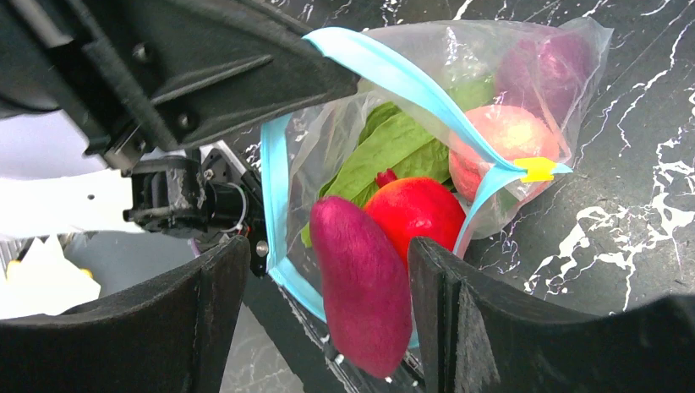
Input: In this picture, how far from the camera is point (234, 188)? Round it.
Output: Roughly 48cm.
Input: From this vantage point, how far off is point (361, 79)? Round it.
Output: Somewhere near 15cm.
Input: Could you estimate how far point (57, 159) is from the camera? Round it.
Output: Point (57, 159) sits about 61cm away.
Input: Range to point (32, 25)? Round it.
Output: Depth: 12cm.
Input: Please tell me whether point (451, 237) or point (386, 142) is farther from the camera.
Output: Point (386, 142) is the farther one.
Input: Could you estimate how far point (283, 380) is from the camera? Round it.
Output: It's about 43cm away.
